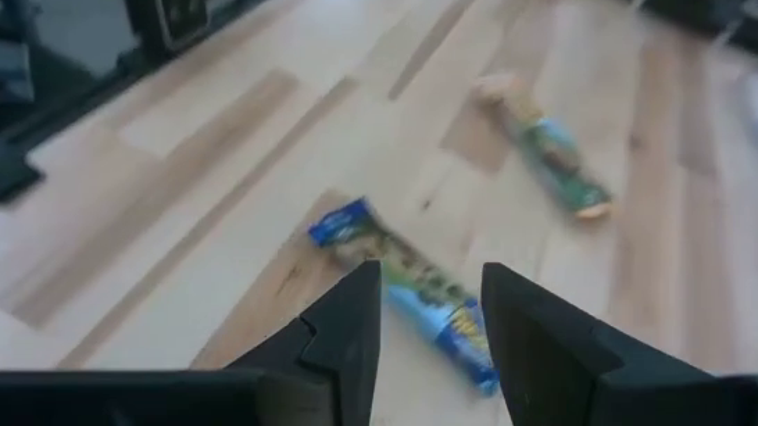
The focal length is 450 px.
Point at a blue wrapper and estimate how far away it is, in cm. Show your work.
Pixel: (421, 290)
Opposite edges: (401, 311), (438, 269)
Span in the image = √((438 - 401)² + (311 - 269)²) = 56 px
Physical span ≈ 2.9 cm
Distance = focal length × physical span / span in the image = 450 × 2.9 / 56 = 23.3 cm
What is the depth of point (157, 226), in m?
0.229
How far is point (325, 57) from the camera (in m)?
0.348
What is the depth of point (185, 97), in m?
0.288
